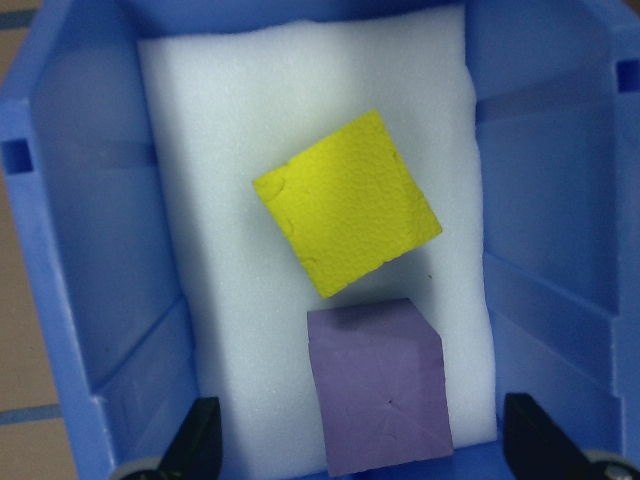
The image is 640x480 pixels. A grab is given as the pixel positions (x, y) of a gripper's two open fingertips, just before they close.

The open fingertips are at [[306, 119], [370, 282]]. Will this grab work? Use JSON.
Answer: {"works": true}

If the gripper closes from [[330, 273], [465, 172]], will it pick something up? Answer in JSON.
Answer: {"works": false, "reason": "finger_hits_object"}

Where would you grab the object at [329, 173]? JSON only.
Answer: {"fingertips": [[268, 245], [415, 158]]}

